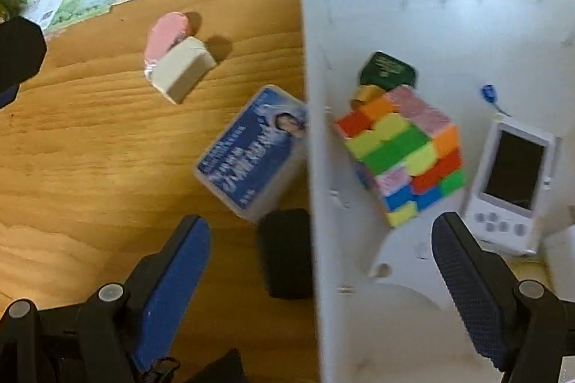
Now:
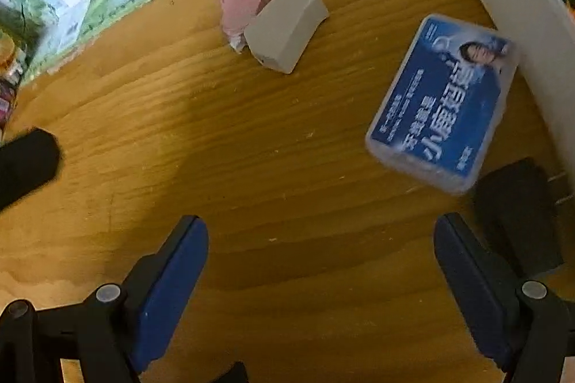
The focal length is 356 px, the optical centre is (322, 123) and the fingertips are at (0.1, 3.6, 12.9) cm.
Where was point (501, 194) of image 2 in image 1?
[273, 230]
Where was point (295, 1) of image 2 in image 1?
[189, 50]
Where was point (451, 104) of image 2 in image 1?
[252, 156]
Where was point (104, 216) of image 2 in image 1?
[36, 179]
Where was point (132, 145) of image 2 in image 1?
[65, 129]
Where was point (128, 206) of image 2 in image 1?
[54, 175]
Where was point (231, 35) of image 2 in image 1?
[147, 64]
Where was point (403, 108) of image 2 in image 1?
[222, 152]
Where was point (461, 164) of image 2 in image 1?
[244, 200]
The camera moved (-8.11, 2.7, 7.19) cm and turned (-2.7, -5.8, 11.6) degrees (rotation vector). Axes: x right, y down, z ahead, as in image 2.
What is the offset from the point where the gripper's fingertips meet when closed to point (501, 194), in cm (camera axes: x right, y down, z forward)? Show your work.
Match in image 1: (273, 230)
Lens distortion: too large to triangulate
Estimated depth: about 15.1 cm
Right of the camera: about 8.4 cm
Down from the camera: about 3.4 cm
Offset = (right, down, depth) - fingertips = (8.4, 3.4, 15.1) - (0.1, 3.6, 12.9) = (8.3, -0.2, 2.2) cm
Would the fingertips close on that exact spot? no
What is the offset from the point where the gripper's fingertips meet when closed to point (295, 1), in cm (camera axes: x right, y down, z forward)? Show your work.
Match in image 1: (189, 50)
Lens distortion: too large to triangulate
Estimated depth: about 23.5 cm
Right of the camera: about -1.9 cm
Down from the camera: about -8.5 cm
Offset = (right, down, depth) - fingertips = (-1.9, -8.5, 23.5) - (0.1, 3.6, 12.9) = (-2.0, -12.1, 10.6) cm
Would the fingertips close on that exact spot? no
